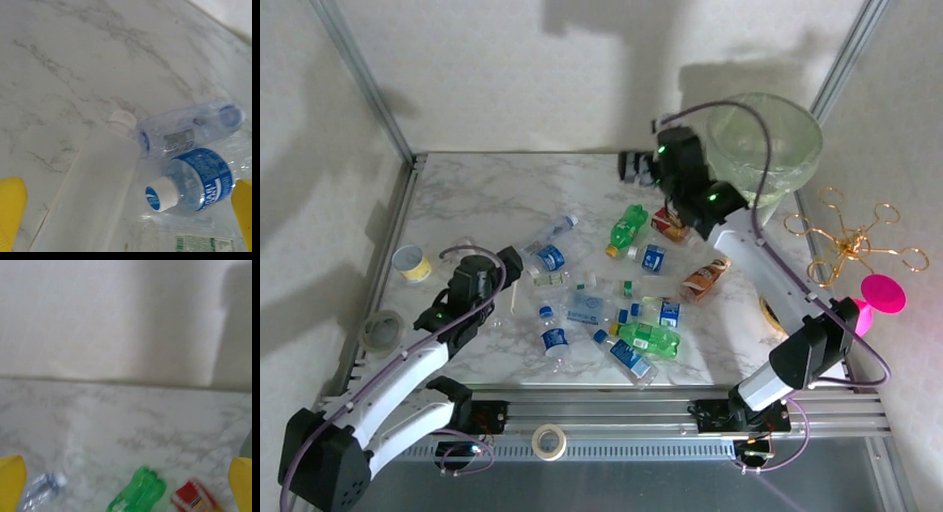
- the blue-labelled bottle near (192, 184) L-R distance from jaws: right: 6.5 centimetres
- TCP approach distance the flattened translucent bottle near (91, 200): 8.0 centimetres
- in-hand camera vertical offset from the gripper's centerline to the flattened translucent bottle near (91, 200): down: 10.3 centimetres
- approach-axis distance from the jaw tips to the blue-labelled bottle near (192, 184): 8.6 centimetres
